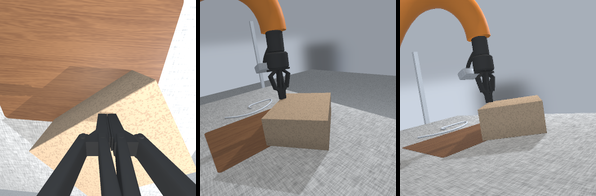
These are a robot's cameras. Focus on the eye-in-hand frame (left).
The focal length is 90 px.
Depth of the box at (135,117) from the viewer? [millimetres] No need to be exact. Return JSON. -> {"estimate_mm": 110}
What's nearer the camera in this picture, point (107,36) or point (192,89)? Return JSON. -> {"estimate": "point (107,36)"}
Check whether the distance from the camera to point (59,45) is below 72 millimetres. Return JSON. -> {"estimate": false}
